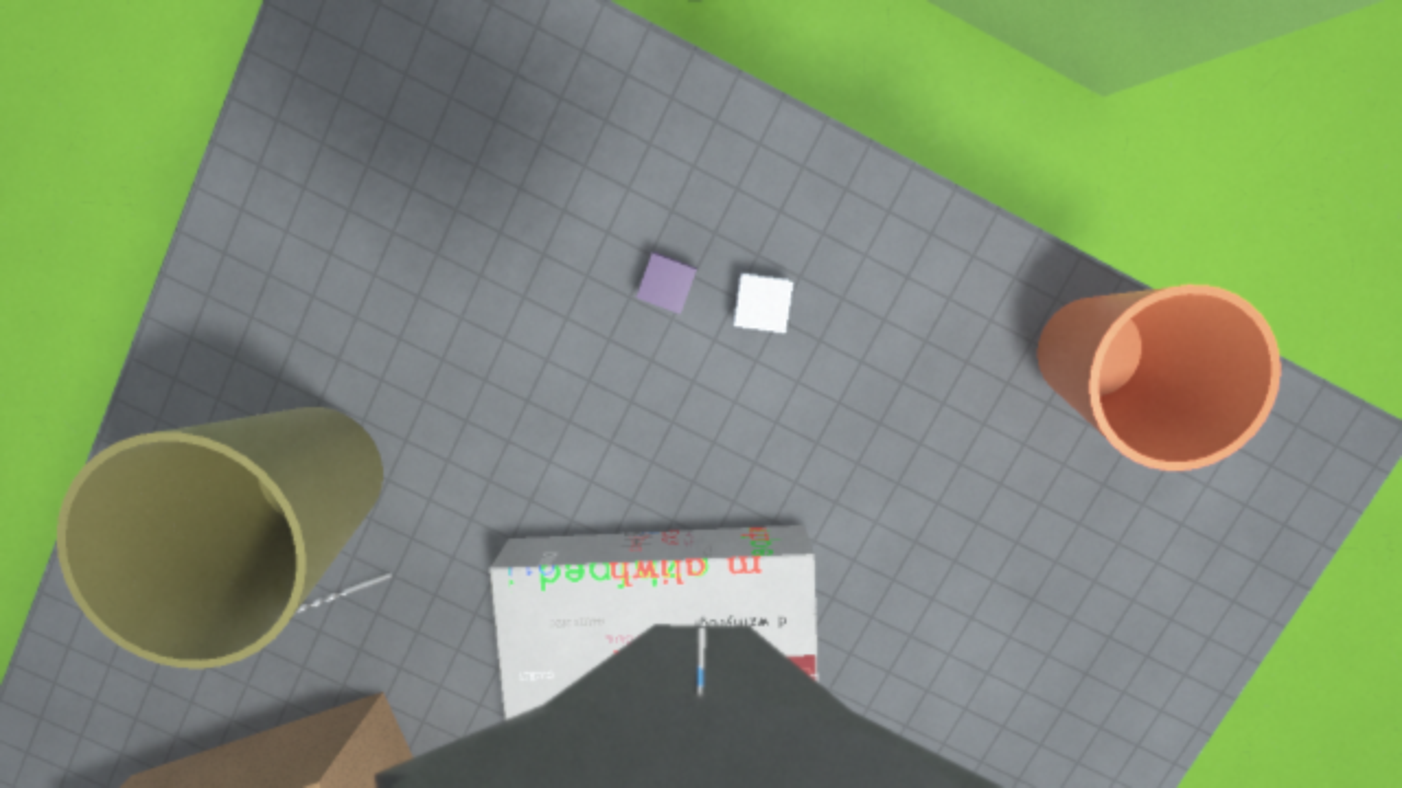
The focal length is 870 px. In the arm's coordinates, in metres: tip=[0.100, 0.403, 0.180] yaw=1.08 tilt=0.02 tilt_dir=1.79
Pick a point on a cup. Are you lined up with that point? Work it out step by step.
Cup: pixel (1164, 371)
Spot straight below the gripper: (707, 368)
Gap right in the image: about 0.189 m
Gap up in the image: about 0.006 m
Image right, in the arm's axes = (cos(yaw), sin(yaw)) = (cos(1.08), sin(1.08)) = (0.471, 0.882)
Image up, in the arm's axes = (-sin(yaw), cos(yaw)) = (-0.882, 0.471)
Move = gap right * image right + gap up * image up = 0.189 * (0.471, 0.882) + 0.006 * (-0.882, 0.471) = (0.084, 0.170) m
Target = tip + move = (0.100, 0.403) + (0.084, 0.170) = (0.184, 0.573) m
Length of the move = sqrt(0.084^2 + 0.170^2) = 0.190 m
Lined up (within 0.02 m)? 0.190 >= 0.02, so no
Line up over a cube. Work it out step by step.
Cube: pixel (763, 303)
Spot straight below the gripper: (707, 368)
Gap right in the image: about 0.022 m
Gap up in the image: about 0.031 m
Image right, in the arm's axes = (cos(yaw), sin(yaw)) = (cos(1.08), sin(1.08)) = (0.471, 0.882)
Image up, in the arm's axes = (-sin(yaw), cos(yaw)) = (-0.882, 0.471)
Move = gap right * image right + gap up * image up = 0.022 * (0.471, 0.882) + 0.031 * (-0.882, 0.471) = (-0.017, 0.034) m
Target = tip + move = (0.100, 0.403) + (-0.017, 0.034) = (0.083, 0.437) m
Length of the move = sqrt((-0.017)^2 + 0.034^2) = 0.038 m
Lined up before the move (within 0.02 m)? 0.038 >= 0.02, so no
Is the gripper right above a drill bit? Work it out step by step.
Drill bit: pixel (349, 589)
Spot straight below the gripper: (707, 368)
Gap right in the image: about -0.164 m
Gap up in the image: about -0.105 m
Image right, in the arm's axes = (cos(yaw), sin(yaw)) = (cos(1.08), sin(1.08)) = (0.471, 0.882)
Image up, in the arm's axes = (-sin(yaw), cos(yaw)) = (-0.882, 0.471)
Move = gap right * image right + gap up * image up = -0.164 * (0.471, 0.882) + (-0.105) * (-0.882, 0.471) = (0.015, -0.194) m
Target = tip + move = (0.100, 0.403) + (0.015, -0.194) = (0.115, 0.209) m
Length of the move = sqrt(0.015^2 + (-0.194)^2) = 0.195 m
Lined up (within 0.02 m)? 0.195 >= 0.02, so no
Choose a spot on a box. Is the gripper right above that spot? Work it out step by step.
Box: pixel (642, 585)
Spot straight below the gripper: (707, 368)
Gap right in the image: about -0.025 m
Gap up in the image: about -0.086 m
Image right, in the arm's axes = (cos(yaw), sin(yaw)) = (cos(1.08), sin(1.08)) = (0.471, 0.882)
Image up, in the arm's axes = (-sin(yaw), cos(yaw)) = (-0.882, 0.471)
Move = gap right * image right + gap up * image up = -0.025 * (0.471, 0.882) + (-0.086) * (-0.882, 0.471) = (0.064, -0.063) m
Target = tip + move = (0.100, 0.403) + (0.064, -0.063) = (0.164, 0.340) m
Length of the move = sqrt(0.064^2 + (-0.063)^2) = 0.090 m
Lined up (within 0.02 m)? 0.090 >= 0.02, so no
